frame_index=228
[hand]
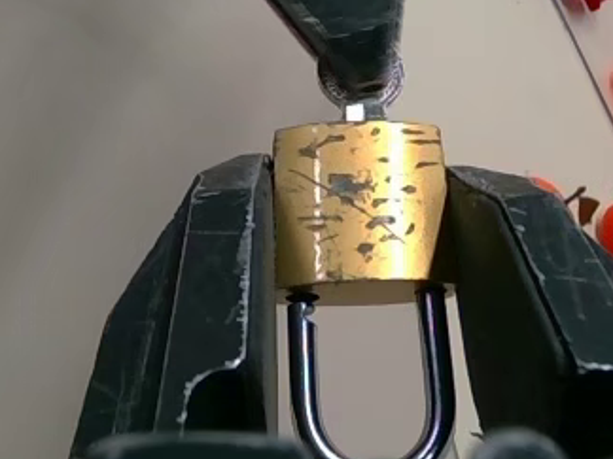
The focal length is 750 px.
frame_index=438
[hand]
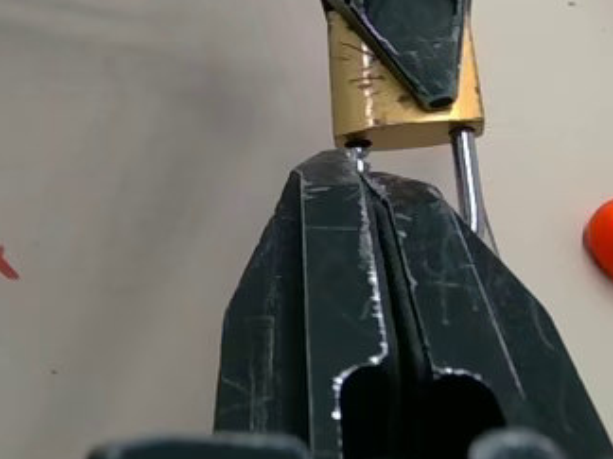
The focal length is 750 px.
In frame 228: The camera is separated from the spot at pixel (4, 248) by 241 mm.
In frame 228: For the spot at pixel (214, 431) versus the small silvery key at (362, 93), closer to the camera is the spot at pixel (214, 431).
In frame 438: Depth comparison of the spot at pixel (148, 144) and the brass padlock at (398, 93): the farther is the spot at pixel (148, 144).
